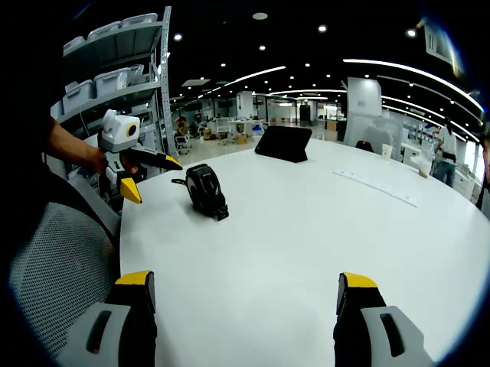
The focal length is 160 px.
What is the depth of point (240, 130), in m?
4.34
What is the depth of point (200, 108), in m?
4.95
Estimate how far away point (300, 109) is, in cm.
476.4
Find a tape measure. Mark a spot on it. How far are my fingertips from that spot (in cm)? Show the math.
Where the fingertips would meet: pixel (252, 267), depth ≈ 12.5 cm
Tape measure: pixel (205, 192), depth ≈ 27.5 cm
Ahead = object depth - fingertip depth = 27.5 - 12.5 = 15.0 cm
Right of the fingertips ≈ -7.6 cm
Down from the fingertips ≈ -6.4 cm
Distance = sqrt(ahead^2 + right^2 + down^2) = sqrt(15.0^2 + (-7.6)^2 + (-6.4)^2) = 18.0 cm
